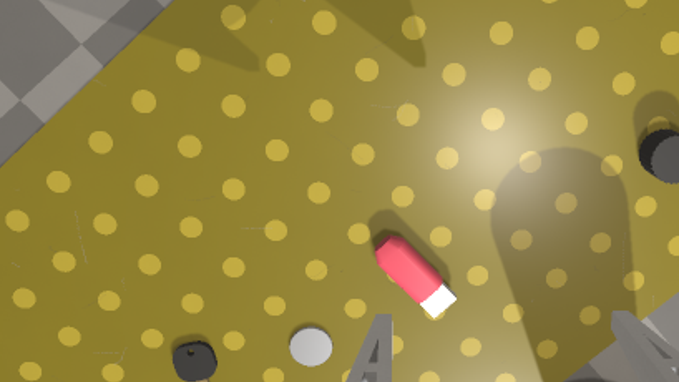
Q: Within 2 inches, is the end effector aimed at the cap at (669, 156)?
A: no
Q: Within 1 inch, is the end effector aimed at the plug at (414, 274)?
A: no
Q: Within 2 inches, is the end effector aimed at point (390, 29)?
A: no
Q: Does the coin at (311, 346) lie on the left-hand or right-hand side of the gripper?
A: left
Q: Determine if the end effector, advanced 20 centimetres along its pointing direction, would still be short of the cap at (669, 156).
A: no
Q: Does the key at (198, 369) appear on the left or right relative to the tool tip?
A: left
